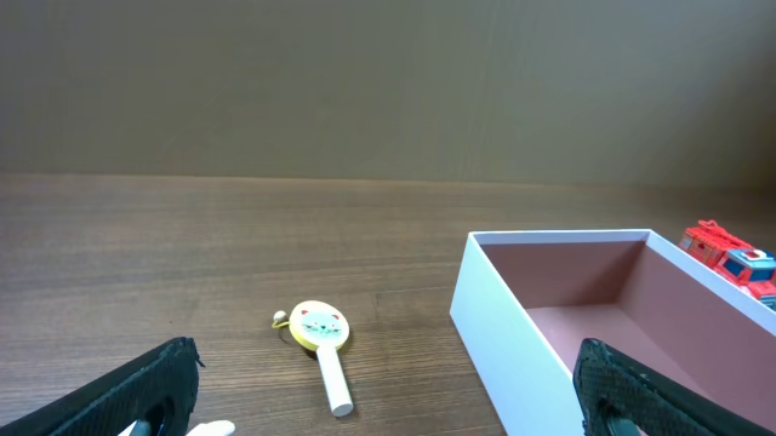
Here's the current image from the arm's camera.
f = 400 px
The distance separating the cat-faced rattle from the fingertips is 23.0 cm.
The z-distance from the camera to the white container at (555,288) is 37.9 cm.
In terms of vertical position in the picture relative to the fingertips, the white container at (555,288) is further up.
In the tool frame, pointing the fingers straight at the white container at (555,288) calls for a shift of 16.0 cm to the right and 15.5 cm down.
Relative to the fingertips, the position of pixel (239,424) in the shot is lower.
